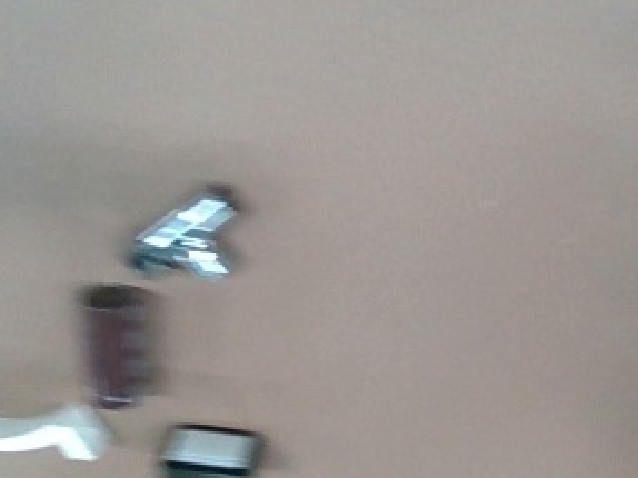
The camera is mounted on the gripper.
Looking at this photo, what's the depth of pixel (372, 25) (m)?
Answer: 0.394 metres.
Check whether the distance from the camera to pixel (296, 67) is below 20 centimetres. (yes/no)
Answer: No.
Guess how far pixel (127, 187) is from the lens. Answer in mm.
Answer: 440 millimetres.
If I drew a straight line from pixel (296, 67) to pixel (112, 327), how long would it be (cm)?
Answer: 16.0 centimetres.
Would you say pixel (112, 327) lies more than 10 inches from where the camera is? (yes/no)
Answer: Yes.
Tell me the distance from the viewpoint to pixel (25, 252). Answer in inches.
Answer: 18.2 inches.
